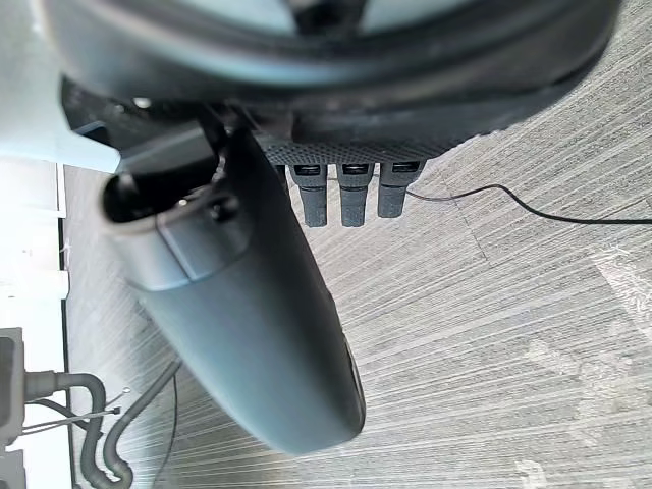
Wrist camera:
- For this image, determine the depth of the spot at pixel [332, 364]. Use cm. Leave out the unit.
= 6.2
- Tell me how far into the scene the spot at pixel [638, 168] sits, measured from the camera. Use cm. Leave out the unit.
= 44.2
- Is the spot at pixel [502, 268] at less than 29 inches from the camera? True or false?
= True
